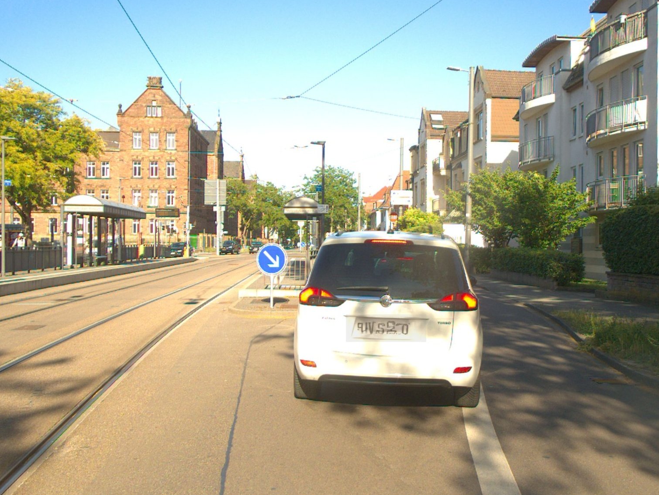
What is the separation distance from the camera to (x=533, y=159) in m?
36.3

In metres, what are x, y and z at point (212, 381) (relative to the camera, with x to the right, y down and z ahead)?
(-1.28, 1.39, 7.80)

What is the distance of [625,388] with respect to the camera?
25.8 ft

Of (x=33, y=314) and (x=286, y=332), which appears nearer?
(x=286, y=332)

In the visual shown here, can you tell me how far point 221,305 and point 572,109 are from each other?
2372 cm

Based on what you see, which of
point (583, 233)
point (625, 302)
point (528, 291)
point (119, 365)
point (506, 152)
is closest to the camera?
point (119, 365)

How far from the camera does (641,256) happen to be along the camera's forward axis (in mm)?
17143

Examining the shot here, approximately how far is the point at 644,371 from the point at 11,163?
5002cm

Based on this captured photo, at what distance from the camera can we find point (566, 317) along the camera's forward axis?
571 inches

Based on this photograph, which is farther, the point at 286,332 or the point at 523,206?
the point at 523,206

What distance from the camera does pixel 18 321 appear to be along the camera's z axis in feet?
45.1

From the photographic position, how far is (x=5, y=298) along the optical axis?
19434 millimetres

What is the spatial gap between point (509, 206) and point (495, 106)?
2104cm

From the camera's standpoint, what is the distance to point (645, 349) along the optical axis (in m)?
9.81

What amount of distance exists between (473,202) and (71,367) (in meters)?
28.0

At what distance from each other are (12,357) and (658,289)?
1383 cm

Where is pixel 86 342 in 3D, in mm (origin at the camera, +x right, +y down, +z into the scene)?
(-3716, 1376, 10948)

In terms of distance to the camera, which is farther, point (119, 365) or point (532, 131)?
point (532, 131)

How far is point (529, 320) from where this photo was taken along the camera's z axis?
14.8m

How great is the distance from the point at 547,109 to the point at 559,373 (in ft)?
97.6

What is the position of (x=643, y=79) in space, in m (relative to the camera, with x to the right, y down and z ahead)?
(11.57, -5.90, 25.50)

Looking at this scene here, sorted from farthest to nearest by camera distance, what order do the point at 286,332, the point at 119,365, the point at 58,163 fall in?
the point at 58,163
the point at 286,332
the point at 119,365

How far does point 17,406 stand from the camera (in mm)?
6644
